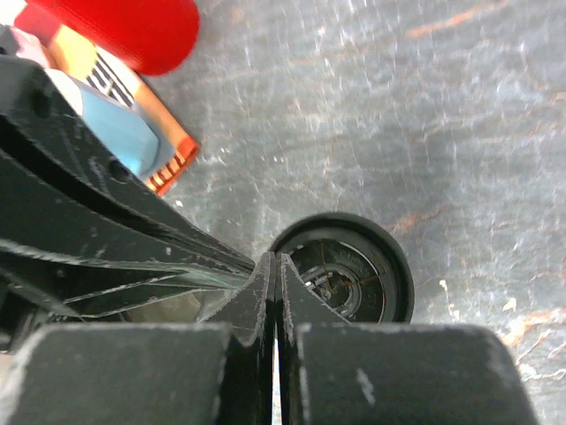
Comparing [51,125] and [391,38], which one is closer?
[51,125]

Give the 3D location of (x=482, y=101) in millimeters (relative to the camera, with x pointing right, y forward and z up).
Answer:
(164, 280, 91)

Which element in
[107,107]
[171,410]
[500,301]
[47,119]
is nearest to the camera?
[171,410]

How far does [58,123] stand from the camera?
102mm

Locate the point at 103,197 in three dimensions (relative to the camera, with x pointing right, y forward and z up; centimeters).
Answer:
(-6.0, 11.6, 0.5)

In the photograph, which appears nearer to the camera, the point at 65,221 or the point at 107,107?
the point at 65,221

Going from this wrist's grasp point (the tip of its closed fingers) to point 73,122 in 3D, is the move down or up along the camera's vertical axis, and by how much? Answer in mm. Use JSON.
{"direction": "up", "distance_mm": 49}

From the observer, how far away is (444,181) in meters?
0.284

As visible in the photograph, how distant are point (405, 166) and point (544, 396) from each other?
0.646 ft

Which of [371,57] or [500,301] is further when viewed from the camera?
[371,57]

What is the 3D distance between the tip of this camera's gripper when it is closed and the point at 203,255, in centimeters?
3.1

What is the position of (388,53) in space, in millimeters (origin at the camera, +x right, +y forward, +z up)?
(97, 310, 144)

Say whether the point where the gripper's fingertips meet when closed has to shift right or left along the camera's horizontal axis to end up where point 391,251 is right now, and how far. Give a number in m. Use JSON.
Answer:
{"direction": "right", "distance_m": 0.060}

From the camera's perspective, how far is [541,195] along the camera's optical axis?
10.23 inches

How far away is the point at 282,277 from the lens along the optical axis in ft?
0.372

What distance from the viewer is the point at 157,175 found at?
373mm

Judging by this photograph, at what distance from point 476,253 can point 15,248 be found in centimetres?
28.9

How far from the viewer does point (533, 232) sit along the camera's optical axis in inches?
10.21

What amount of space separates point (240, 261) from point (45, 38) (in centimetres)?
50.9

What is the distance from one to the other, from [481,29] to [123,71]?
1.228 ft

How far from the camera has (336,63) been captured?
327 millimetres

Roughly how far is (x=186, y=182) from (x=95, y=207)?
10.22 inches

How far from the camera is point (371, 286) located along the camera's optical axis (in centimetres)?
18.0

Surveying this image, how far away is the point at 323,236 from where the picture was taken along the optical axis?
19.0 centimetres

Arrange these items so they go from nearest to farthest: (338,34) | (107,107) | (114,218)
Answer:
(114,218), (107,107), (338,34)

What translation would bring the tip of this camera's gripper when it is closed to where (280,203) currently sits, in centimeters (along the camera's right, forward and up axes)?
(0.1, 18.4, 3.0)

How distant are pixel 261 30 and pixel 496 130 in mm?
245
